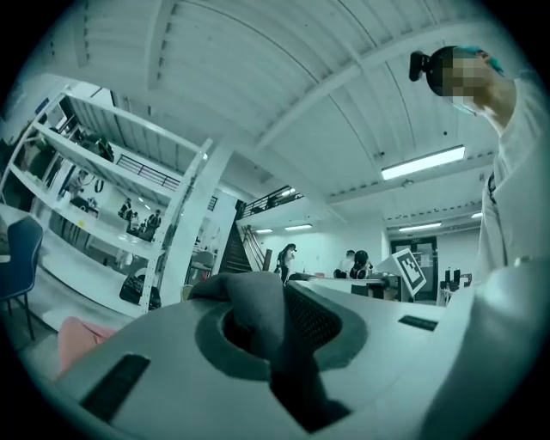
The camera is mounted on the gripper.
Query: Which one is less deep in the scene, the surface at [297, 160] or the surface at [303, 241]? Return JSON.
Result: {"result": "surface at [297, 160]"}
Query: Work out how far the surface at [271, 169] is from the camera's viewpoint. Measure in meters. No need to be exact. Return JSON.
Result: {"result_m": 2.1}
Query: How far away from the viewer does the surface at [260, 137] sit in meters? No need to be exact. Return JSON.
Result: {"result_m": 1.9}
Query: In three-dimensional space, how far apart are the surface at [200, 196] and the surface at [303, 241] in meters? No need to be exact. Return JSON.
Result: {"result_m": 3.9}
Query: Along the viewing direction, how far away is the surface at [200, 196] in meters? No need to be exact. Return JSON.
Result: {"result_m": 1.3}
